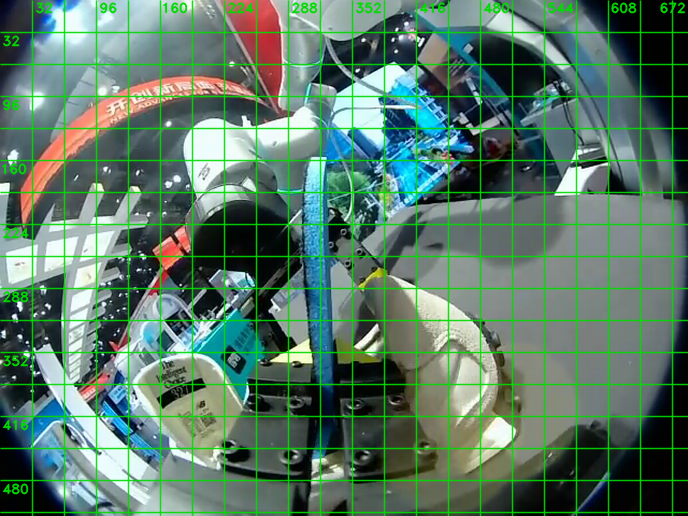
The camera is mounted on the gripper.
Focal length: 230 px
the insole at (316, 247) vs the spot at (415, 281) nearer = insole at (316, 247)
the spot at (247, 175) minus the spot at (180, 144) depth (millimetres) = -3667
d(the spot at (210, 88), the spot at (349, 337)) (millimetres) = 4981
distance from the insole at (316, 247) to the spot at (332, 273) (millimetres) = 746
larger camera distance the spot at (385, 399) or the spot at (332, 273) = spot at (332, 273)
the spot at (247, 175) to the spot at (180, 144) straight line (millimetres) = 5682
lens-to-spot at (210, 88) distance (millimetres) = 3002
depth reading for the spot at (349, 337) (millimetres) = 346
